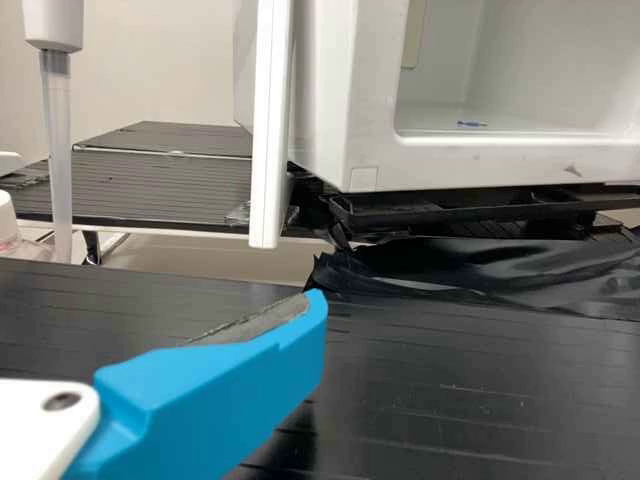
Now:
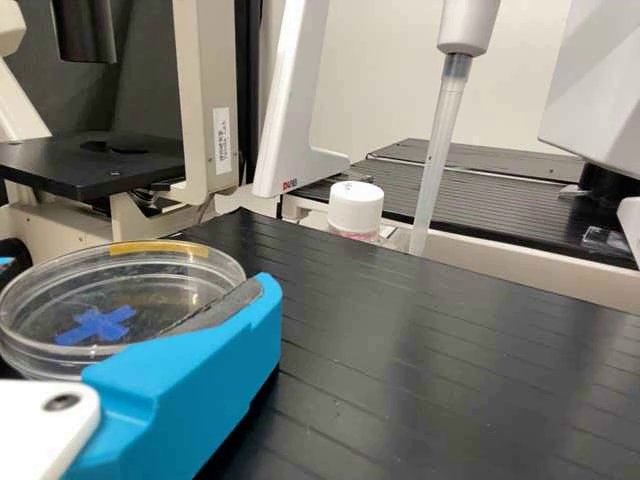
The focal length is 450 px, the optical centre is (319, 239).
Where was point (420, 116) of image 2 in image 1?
[167, 95]
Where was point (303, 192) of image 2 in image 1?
out of view
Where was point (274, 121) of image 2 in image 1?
out of view
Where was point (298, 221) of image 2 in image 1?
out of view
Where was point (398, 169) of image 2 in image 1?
[99, 159]
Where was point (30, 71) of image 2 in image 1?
out of view
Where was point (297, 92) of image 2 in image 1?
out of view
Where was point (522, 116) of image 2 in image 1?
hidden
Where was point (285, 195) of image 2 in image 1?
out of view
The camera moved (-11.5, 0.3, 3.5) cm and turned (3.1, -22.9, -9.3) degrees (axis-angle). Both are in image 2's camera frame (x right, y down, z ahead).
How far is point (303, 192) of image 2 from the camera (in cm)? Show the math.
Match in image 1: out of view, so can't triangulate
Estimated depth ≈ 42.2 cm
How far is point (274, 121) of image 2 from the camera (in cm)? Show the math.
Match in image 1: out of view, so can't triangulate
Estimated depth ≈ 36.3 cm
